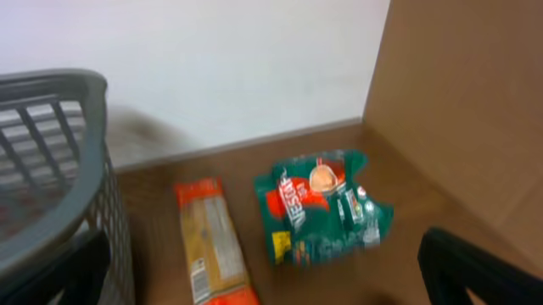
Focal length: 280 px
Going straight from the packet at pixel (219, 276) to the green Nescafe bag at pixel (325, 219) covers 6.9 in.
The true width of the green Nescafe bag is 7.2 in.
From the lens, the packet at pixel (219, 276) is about 15.3 in away.
